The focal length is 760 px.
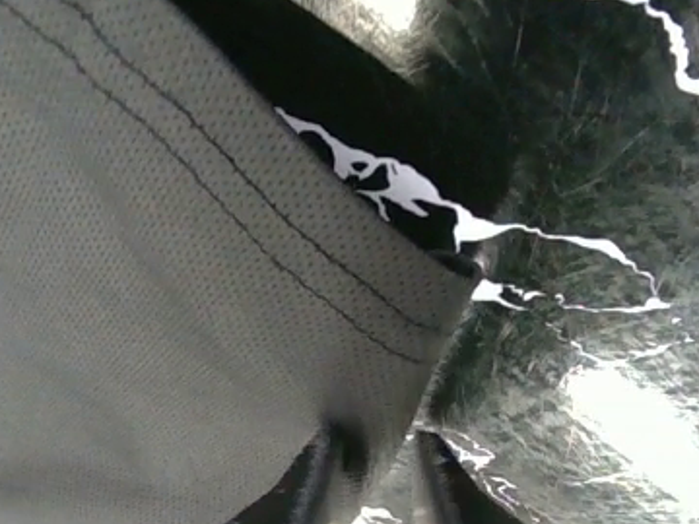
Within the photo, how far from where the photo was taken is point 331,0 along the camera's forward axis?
0.309 feet

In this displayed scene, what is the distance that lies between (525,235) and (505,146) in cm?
1.5

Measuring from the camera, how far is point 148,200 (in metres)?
0.127

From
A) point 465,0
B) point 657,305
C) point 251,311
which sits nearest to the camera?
point 465,0

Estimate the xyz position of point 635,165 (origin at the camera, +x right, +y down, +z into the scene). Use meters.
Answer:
(0.036, -0.012, 0.096)

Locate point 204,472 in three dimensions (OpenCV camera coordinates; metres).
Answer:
(-0.036, 0.053, 0.187)

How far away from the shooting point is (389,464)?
15.3 centimetres

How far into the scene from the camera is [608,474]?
0.467 ft

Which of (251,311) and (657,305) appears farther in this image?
(251,311)

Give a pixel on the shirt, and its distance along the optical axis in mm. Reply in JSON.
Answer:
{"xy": [47, 262], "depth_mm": 148}

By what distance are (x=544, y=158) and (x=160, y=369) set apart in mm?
98

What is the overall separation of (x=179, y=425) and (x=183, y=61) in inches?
3.85

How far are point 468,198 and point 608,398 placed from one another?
0.047m

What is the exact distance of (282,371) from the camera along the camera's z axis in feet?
0.477

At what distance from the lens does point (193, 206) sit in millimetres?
124

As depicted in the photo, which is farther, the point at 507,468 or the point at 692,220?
the point at 507,468

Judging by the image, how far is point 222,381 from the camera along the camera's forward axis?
0.156 meters

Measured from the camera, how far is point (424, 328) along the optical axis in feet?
0.408
